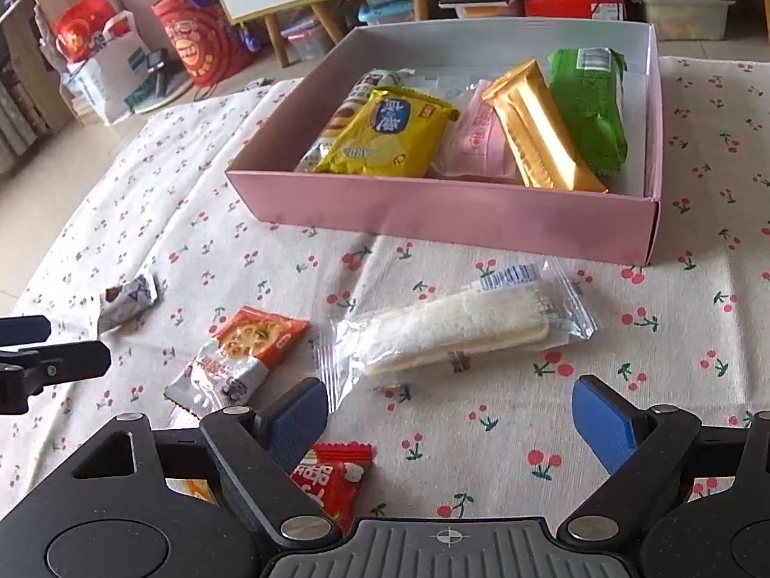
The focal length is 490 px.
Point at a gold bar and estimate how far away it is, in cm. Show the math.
Location: (538, 136)
Edge pixels: (512, 156), (565, 127)
Size in pixels = √((565 − 512)² + (156 − 127)²) = 60 px
Physical size ≈ 3.2 cm
Depth = focal length × physical size ÷ size in pixels = 490 × 3.2 ÷ 60 = 26.1 cm
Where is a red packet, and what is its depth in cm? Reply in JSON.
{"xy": [332, 477], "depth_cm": 17.2}
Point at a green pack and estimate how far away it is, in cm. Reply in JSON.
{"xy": [587, 110], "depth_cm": 24.7}
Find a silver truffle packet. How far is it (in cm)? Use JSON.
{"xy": [128, 300], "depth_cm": 27.8}
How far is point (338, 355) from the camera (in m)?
0.226
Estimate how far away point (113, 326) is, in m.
0.275
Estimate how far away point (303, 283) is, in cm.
26.2
